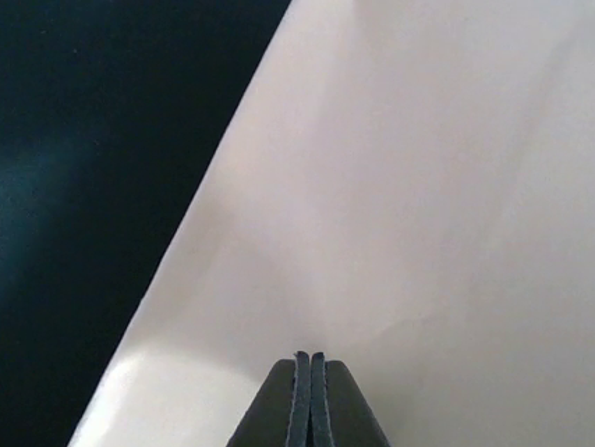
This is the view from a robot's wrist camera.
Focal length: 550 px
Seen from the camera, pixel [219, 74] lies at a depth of fifteen centimetres.
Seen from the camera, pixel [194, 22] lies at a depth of fourteen centimetres.
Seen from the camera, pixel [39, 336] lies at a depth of fifteen centimetres.
